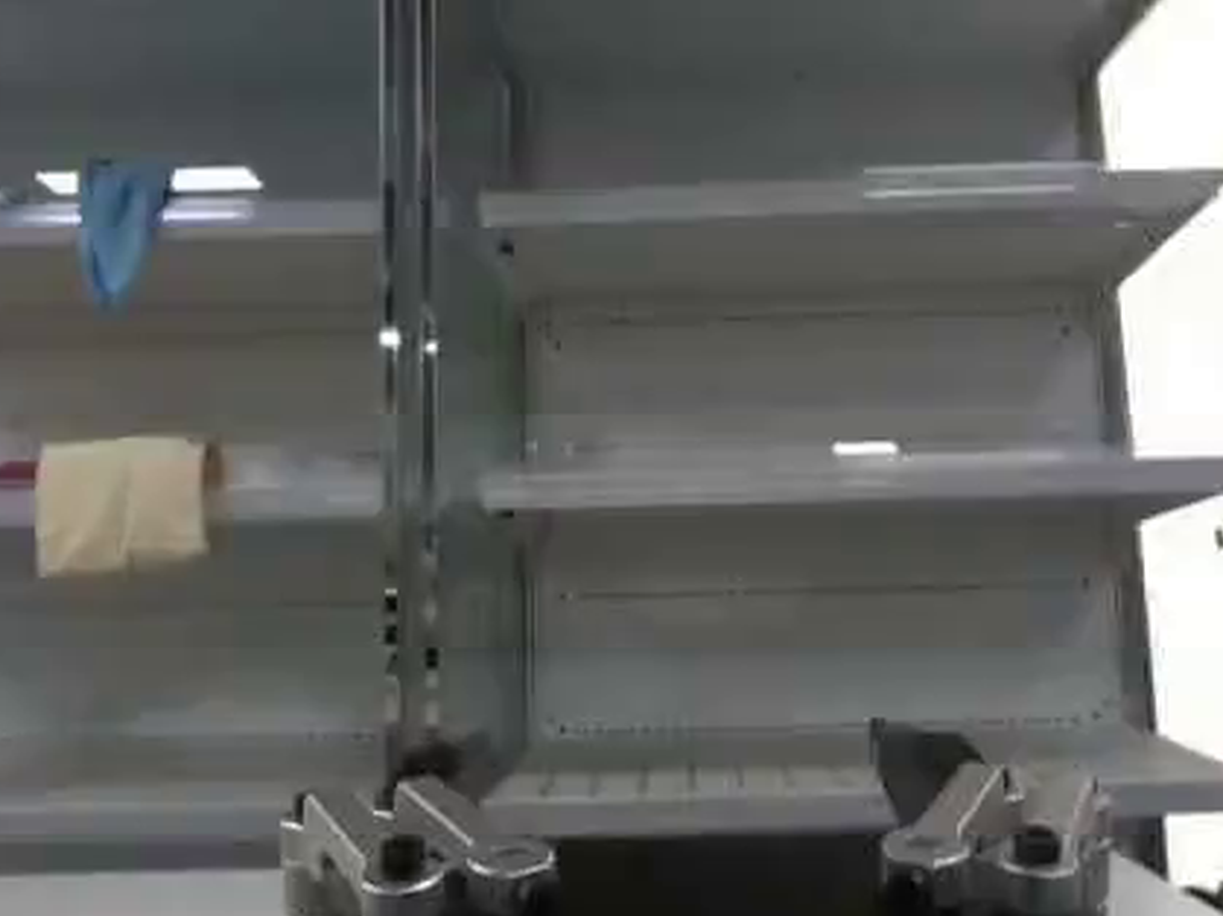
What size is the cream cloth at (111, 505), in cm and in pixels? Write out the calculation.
Real size ≈ 19.2 cm
Endpoints: (37, 511), (203, 499)
Size in pixels = √((203 - 37)² + (511 - 499)²) = 166 px
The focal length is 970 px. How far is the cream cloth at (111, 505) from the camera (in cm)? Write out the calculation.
Distance = focal length × real size / size in pixels = 970 × 19.2 / 166 = 112.2 cm
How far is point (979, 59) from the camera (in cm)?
149.2
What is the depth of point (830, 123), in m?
1.530
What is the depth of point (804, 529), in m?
1.461
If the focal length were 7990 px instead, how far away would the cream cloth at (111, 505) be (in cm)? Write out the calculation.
Distance = focal length × real size / size in pixels = 7990 × 19.2 / 166 = 924.1 cm
